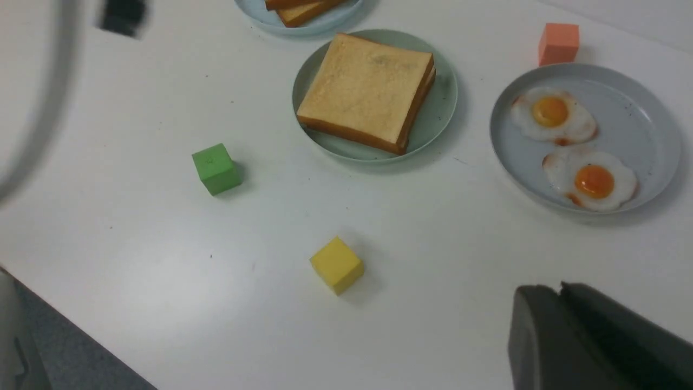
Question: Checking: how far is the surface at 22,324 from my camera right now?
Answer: about 0.51m

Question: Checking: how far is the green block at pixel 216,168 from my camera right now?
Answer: about 0.52m

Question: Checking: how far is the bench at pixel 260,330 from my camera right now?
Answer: about 0.48m

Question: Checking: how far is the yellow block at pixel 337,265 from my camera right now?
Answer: about 0.46m

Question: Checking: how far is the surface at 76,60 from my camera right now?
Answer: about 0.65m

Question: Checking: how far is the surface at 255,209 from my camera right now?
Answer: about 0.54m

